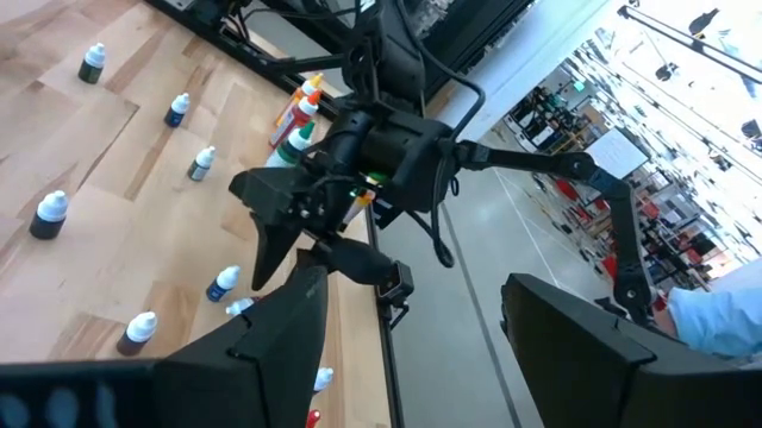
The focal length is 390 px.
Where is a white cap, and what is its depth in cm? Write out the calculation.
Location: (141, 328)
Edge pixels: (130, 339), (155, 314)
Size in pixels = √((155 − 130)² + (339 − 314)²) = 35 px
True size ≈ 2.4 cm
Distance from the camera = focal length × true size ÷ size in pixels = 390 × 2.4 ÷ 35 = 26.7 cm
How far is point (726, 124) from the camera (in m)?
3.786
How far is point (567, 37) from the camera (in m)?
3.242
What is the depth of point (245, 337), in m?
0.065
